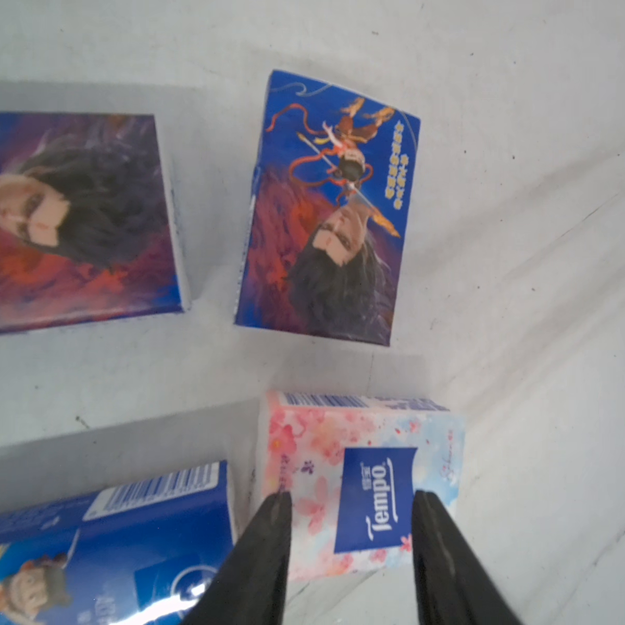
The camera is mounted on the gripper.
Depth to the pink Tempo packet near (352,428), please.
[1] 22.6 cm
[2] 11.3 cm
Answer:
[2]
How much left-right adjustment before the fingers are lined up with the pink Tempo packet near (352,428)?
Answer:
Left 0.1 cm
